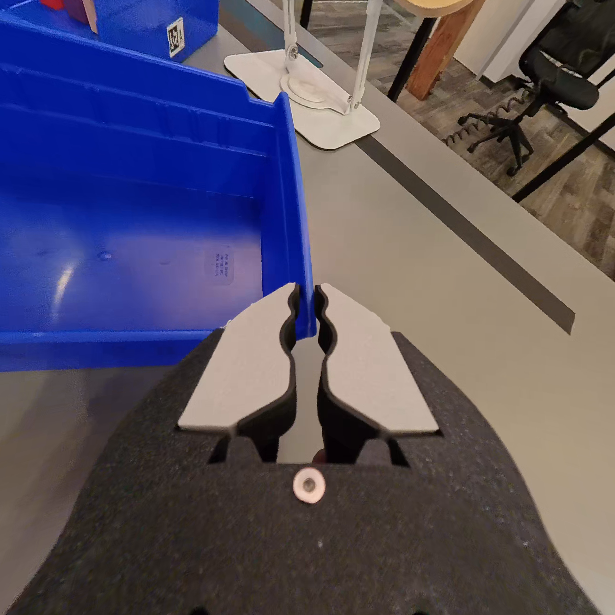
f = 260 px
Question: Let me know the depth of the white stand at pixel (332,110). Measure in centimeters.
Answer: 41 centimeters.

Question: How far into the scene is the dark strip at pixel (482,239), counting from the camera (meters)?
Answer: 0.37 meters.

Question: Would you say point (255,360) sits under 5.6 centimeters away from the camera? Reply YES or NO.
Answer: NO.

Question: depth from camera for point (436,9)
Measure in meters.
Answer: 0.24 meters.

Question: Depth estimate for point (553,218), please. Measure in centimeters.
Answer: 198 centimeters.

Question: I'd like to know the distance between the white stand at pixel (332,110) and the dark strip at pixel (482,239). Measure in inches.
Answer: 12 inches.

